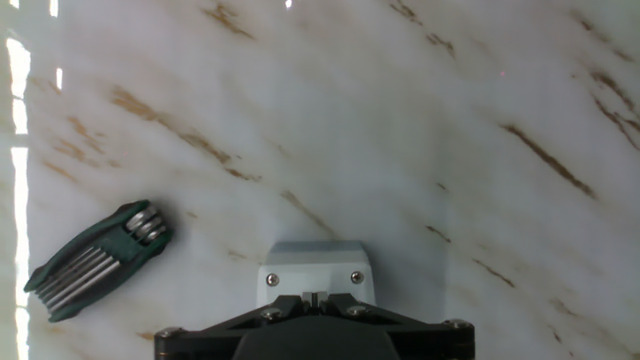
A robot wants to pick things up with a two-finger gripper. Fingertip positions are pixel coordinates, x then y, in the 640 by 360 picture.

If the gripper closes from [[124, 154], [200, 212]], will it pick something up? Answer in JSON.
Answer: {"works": false, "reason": "misses"}

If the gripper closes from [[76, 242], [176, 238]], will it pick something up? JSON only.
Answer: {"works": false, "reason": "finger_hits_object"}

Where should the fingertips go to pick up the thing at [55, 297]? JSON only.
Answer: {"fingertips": [[77, 220], [134, 294]]}

